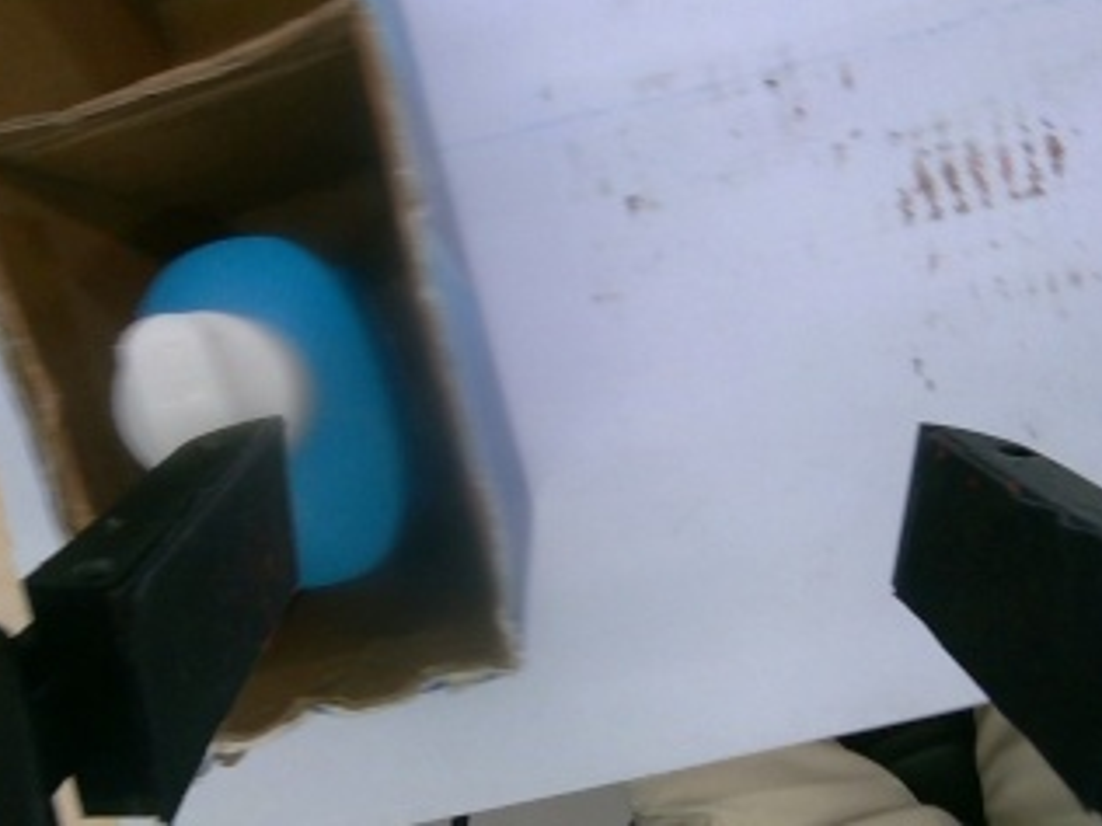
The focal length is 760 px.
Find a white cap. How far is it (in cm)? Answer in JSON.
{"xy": [207, 374], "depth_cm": 13.0}
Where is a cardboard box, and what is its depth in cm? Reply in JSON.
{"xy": [158, 120], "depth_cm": 18.5}
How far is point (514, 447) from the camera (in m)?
0.328
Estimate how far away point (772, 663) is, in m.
0.337
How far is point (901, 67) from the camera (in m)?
0.317
